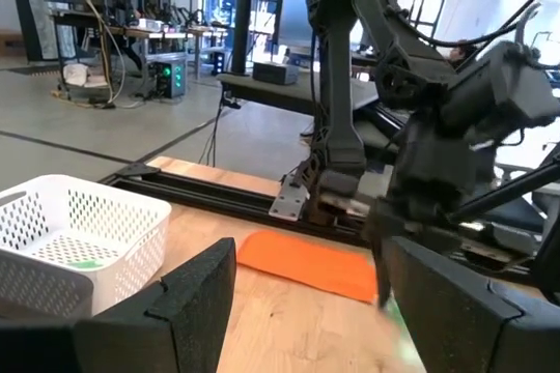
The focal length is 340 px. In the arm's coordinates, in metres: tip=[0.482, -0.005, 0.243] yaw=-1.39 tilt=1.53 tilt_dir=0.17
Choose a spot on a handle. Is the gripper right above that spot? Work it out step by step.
Handle: at (4, 200)
Where the gripper would land: below the image
Error right in the image ≈ -0.316 m
Error up in the image ≈ 0.265 m
Image right, in the arm's axes = (cos(yaw), sin(yaw)) = (cos(-1.39), sin(-1.39)) = (0.180, -0.984)
Image up, in the arm's axes = (-sin(yaw), cos(yaw)) = (0.984, 0.180)
Move = error right · image right + error up · image up = -0.316 · (0.180, -0.984) + 0.265 · (0.984, 0.180) = (0.204, 0.359) m
Goal = tip + move = (0.482, -0.005) + (0.204, 0.359) = (0.686, 0.354) m
Length of the move = √(0.204² + 0.359²) = 0.413 m
Lined up (within 0.02 m)? 0.413 ≥ 0.02, so no
